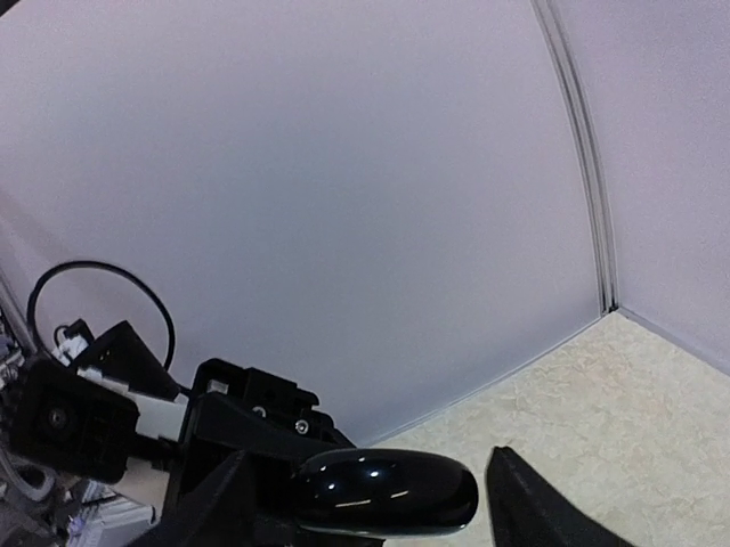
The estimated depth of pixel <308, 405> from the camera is 7.5 inches.
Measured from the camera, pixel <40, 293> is 19.1 inches away.
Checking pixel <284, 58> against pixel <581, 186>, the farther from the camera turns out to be pixel <581, 186>.
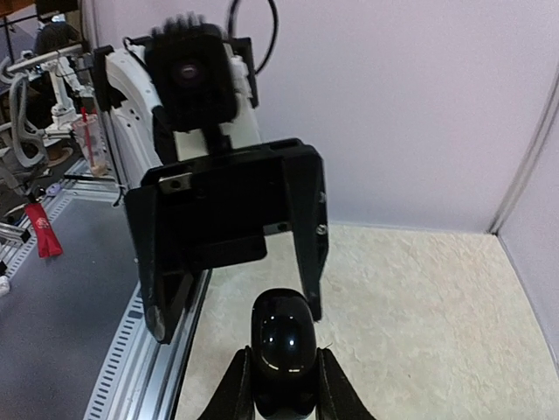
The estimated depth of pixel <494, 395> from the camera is 13.7 inches.
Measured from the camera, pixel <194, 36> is 4.0 inches away.
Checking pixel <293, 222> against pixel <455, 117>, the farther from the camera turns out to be pixel <455, 117>.
